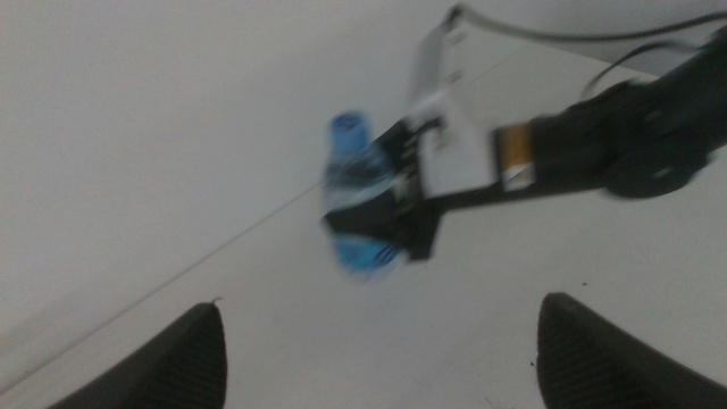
Which direction and how far sideways to align the fingertips with the bottle at [354, 182]? Reply in plain English.
Probably 1.0 cm to the left.
how far do I still have to push forward to be even with the bottle at [354, 182]
Reply in plain English.
26.1 cm forward.
